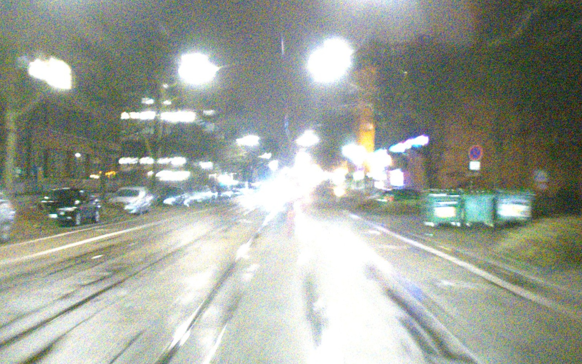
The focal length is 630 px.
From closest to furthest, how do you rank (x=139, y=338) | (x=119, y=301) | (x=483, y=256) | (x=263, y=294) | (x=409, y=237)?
(x=139, y=338) → (x=119, y=301) → (x=263, y=294) → (x=483, y=256) → (x=409, y=237)

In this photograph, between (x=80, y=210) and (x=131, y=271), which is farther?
(x=80, y=210)

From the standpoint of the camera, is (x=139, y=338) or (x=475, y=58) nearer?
(x=139, y=338)

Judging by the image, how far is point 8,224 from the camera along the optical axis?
58.5 ft

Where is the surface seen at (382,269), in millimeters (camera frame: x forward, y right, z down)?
(12425, 1823, 1658)

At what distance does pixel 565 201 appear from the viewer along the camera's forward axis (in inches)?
1395

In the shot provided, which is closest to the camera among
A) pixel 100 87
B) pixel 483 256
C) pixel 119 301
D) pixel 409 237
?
pixel 119 301

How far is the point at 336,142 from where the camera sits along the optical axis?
215ft

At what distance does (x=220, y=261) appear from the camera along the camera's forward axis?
43.4 feet

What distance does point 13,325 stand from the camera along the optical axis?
7.36 meters

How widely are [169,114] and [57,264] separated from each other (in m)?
27.6

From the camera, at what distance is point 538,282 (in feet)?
35.5

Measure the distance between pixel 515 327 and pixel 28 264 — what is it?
10.2 m

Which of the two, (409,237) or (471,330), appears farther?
(409,237)

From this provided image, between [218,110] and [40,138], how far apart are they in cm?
1563

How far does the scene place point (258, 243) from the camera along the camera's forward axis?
696 inches

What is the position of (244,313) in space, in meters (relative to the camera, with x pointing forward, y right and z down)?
(7.85, -0.57, 1.56)

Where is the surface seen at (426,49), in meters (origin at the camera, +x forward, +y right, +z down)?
(38.94, 8.47, -7.87)

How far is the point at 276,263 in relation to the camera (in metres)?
13.1

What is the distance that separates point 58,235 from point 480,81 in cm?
1625

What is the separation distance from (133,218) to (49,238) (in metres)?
11.4

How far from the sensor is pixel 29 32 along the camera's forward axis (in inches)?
817

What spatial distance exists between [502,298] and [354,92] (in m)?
30.3
